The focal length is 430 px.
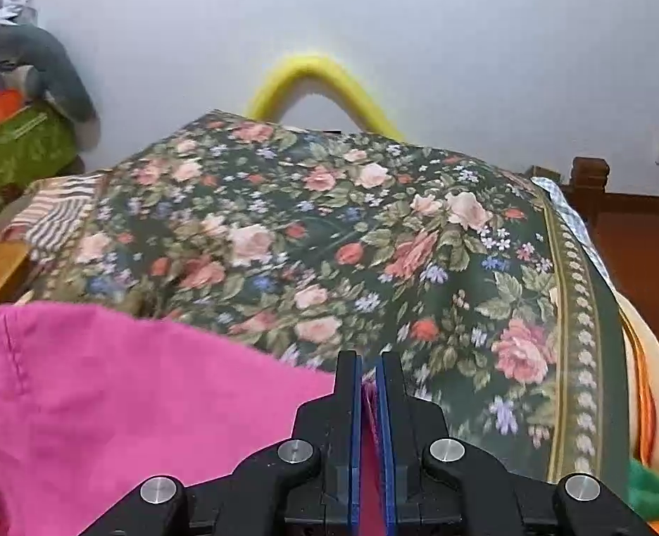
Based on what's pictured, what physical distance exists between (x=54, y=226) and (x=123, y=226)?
395mm

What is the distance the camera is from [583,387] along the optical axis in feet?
0.94

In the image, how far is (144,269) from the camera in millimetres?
551

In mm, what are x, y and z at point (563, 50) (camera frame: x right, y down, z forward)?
(726, -688, 1101)

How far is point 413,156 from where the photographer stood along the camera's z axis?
0.56 metres

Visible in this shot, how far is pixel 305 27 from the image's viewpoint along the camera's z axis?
1206mm

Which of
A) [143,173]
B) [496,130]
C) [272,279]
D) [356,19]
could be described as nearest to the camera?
[272,279]

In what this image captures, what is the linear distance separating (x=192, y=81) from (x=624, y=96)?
1.49 metres

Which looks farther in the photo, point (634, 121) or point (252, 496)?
point (634, 121)

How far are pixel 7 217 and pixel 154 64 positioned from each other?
2.544 ft

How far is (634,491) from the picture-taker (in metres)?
0.22

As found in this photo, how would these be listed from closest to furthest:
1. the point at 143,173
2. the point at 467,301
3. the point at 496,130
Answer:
the point at 467,301
the point at 143,173
the point at 496,130

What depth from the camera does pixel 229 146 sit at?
25.20 inches

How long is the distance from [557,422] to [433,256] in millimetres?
183

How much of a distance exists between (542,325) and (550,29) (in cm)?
118.4

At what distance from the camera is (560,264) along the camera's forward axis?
380mm

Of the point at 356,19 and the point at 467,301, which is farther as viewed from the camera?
the point at 356,19

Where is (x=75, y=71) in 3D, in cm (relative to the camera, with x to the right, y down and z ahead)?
(-97.7, -73.0, 132.3)

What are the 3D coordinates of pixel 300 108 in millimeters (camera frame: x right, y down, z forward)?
(-101, -524, 1365)

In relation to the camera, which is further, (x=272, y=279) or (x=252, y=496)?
(x=272, y=279)

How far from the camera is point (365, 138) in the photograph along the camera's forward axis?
0.65 m

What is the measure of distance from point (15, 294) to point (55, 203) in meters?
0.31

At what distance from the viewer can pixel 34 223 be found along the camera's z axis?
0.83 m
